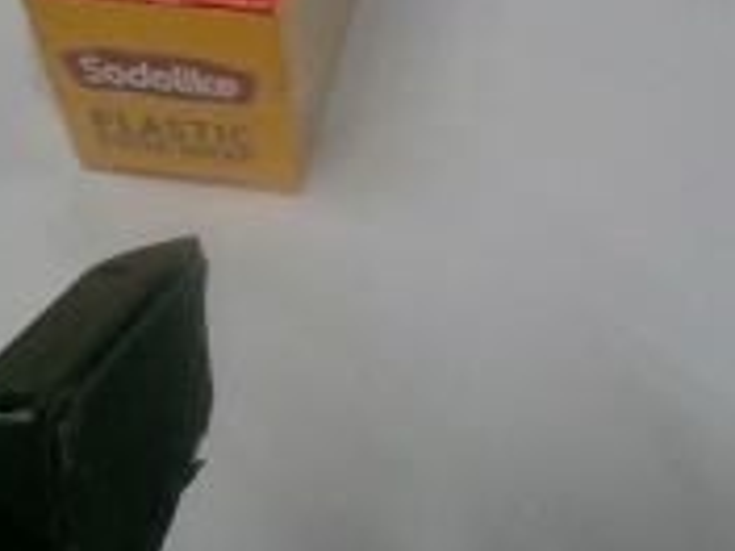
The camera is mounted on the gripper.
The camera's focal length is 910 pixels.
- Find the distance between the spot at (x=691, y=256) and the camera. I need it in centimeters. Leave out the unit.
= 20.1
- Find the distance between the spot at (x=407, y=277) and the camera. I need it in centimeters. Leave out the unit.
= 20.0
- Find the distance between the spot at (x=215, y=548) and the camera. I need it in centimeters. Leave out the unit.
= 16.5
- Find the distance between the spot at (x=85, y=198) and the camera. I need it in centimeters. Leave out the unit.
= 21.5
